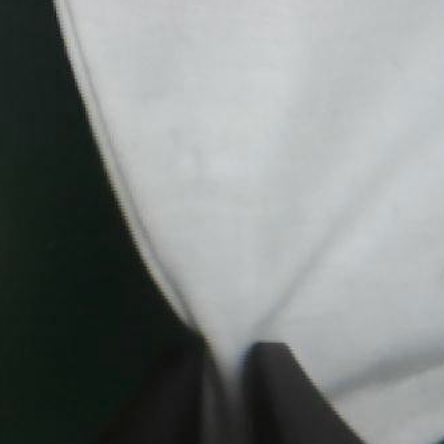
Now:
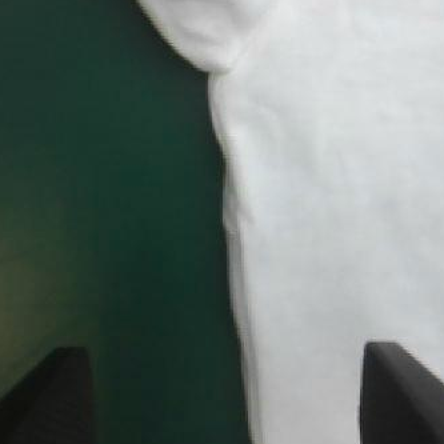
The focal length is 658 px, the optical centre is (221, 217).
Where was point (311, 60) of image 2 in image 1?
out of view
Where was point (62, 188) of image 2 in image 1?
out of view
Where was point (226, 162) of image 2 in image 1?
out of view
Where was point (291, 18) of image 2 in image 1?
out of view
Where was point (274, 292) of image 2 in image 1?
out of view
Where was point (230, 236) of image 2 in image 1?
out of view
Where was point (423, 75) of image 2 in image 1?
out of view
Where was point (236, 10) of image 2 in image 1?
out of view
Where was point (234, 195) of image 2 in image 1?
out of view
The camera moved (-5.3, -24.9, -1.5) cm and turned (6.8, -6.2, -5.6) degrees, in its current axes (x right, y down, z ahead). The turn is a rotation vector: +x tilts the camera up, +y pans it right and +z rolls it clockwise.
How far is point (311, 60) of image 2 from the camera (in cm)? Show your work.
Match in image 1: out of view, so can't triangulate
Estimated depth ~ 15.9 cm
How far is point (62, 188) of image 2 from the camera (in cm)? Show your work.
Match in image 1: out of view, so can't triangulate
Estimated depth ~ 16.6 cm
